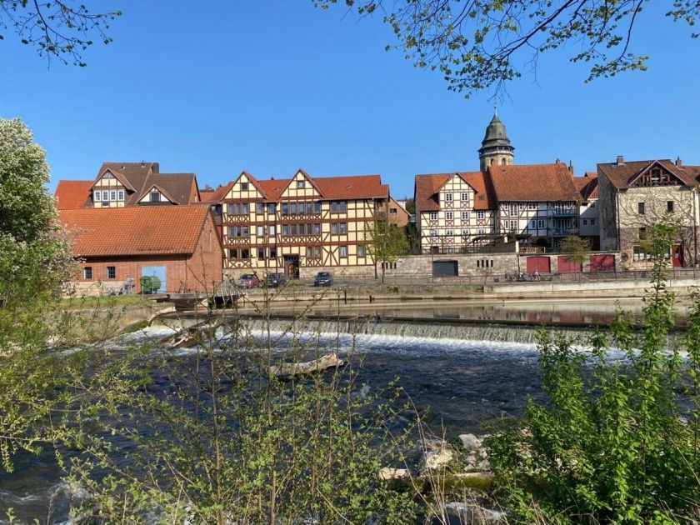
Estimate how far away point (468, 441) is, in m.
7.98
